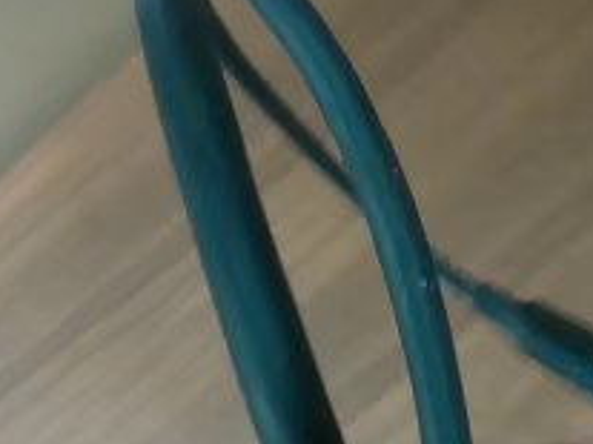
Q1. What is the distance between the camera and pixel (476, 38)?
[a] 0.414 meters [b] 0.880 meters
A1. a

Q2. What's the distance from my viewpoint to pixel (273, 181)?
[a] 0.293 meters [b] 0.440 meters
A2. b

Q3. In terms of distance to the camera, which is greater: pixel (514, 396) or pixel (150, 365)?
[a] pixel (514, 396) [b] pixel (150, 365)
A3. b

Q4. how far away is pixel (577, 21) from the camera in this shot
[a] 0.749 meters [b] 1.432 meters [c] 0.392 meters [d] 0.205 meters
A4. c

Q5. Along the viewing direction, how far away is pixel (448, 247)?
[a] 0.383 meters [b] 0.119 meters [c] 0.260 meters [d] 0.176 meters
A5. a

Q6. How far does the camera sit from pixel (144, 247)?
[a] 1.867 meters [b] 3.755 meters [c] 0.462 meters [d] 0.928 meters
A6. c

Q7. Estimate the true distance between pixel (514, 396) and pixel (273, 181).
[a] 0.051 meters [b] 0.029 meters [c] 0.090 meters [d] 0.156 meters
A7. d

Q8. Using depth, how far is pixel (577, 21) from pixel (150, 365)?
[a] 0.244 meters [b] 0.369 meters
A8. a

